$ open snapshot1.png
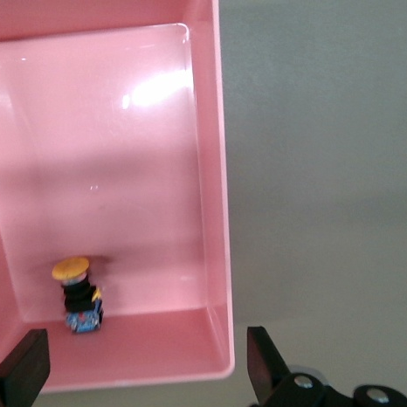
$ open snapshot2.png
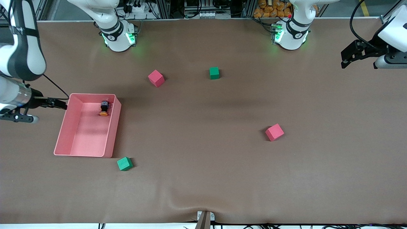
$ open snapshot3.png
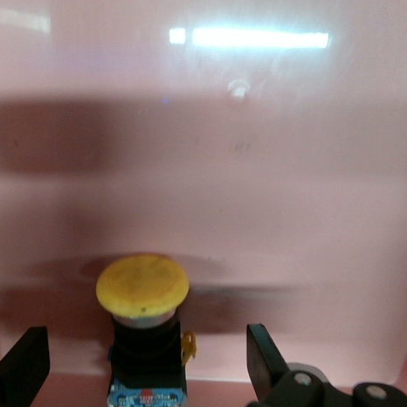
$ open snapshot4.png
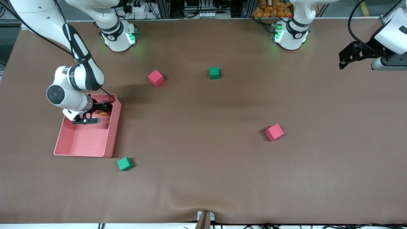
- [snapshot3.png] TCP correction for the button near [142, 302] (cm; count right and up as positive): +0.0, +2.8
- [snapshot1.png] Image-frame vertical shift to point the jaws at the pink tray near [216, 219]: up
